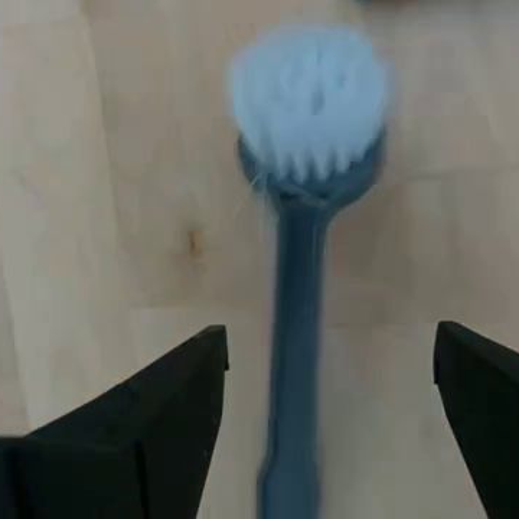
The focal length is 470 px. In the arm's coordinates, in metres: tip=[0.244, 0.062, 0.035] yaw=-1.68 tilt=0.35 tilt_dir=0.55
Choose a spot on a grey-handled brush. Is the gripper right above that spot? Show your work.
Grey-handled brush: pixel (297, 247)
Going straight down, the gripper lands at: (342, 309)
Offset right in the image: about -0.013 m
Offset up in the image: about 0.020 m
Image right, in the arm's axes = (cos(yaw), sin(yaw)) = (cos(-1.68), sin(-1.68)) = (-0.109, -0.994)
Image up, in the arm's axes = (-sin(yaw), cos(yaw)) = (0.994, -0.109)
Move = offset right * image right + offset up * image up = -0.013 * (-0.109, -0.994) + 0.020 * (0.994, -0.109) = (0.021, 0.011) m
Goal = tip + move = (0.244, 0.062) + (0.021, 0.011) = (0.265, 0.073) m
Length of the move = sqrt(0.021^2 + 0.011^2) = 0.024 m
Lined up (within 0.02 m)? 0.024 >= 0.02, so no
